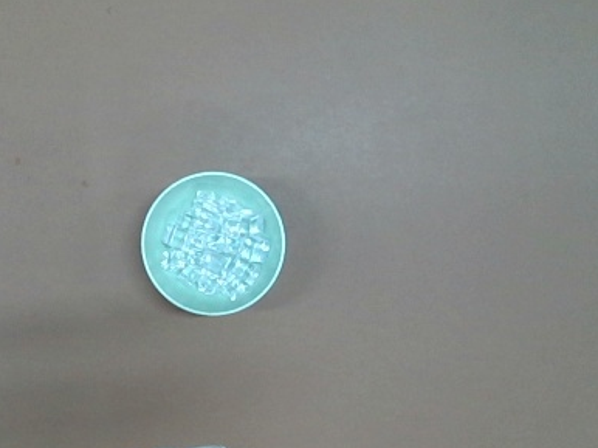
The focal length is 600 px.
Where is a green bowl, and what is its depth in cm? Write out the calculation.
Location: (174, 202)
Edge pixels: (141, 244), (284, 244)
Size in the image = 284 − 141 = 143 px
Physical size ≈ 13.6 cm
Depth = focal length × physical size ÷ size in the image = 600 × 13.6 ÷ 143 = 57.1 cm
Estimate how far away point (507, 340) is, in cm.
62.1
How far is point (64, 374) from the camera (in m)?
0.62
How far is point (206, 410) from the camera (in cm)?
62.9
